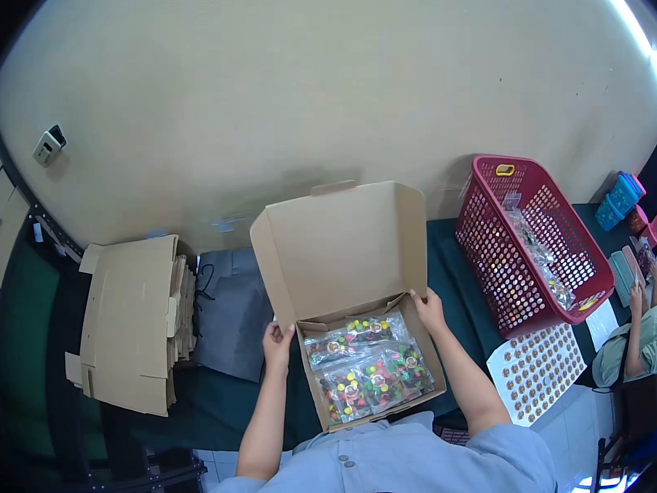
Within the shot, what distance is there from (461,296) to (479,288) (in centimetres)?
7.6

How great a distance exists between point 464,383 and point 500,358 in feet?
1.062

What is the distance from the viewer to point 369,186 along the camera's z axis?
0.549m

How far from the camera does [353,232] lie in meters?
0.579

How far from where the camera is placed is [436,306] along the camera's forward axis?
0.543 m

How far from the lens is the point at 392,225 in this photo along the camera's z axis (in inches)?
22.96

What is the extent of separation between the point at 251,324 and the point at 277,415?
0.304 metres

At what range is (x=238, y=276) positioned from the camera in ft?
2.496

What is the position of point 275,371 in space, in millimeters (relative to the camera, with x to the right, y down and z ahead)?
(-113, 257, 467)

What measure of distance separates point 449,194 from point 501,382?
2.112 feet

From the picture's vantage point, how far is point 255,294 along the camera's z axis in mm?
731

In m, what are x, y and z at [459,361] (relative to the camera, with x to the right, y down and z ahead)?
(0.269, 0.238, 0.430)

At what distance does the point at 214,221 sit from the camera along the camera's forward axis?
723mm

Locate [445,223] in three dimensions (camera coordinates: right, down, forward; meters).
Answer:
(0.420, -0.084, 0.840)

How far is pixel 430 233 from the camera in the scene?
83.8 cm

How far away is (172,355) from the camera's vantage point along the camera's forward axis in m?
0.487

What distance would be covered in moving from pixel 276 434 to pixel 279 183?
63.9cm

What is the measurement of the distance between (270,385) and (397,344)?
0.363 m
